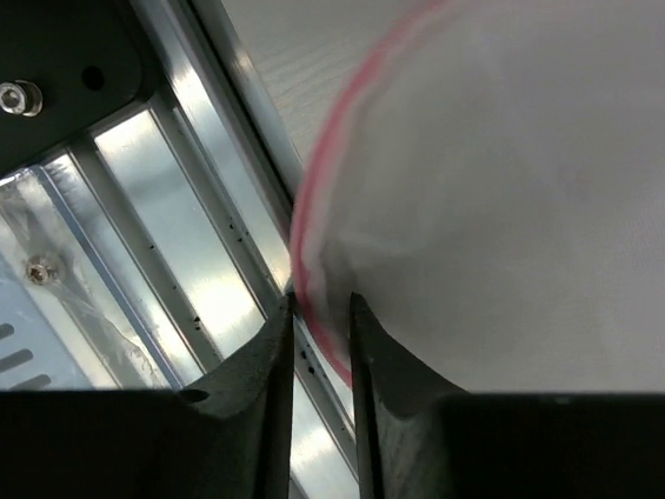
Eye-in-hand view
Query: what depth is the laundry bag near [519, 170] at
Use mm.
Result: 128 millimeters.
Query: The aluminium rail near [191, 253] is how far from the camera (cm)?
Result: 14 centimeters.
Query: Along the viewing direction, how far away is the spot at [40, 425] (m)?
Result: 0.03 meters.
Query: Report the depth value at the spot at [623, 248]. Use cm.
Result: 14 centimeters.
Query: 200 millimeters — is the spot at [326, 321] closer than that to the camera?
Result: Yes.
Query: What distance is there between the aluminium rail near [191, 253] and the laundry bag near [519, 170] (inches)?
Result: 4 inches.
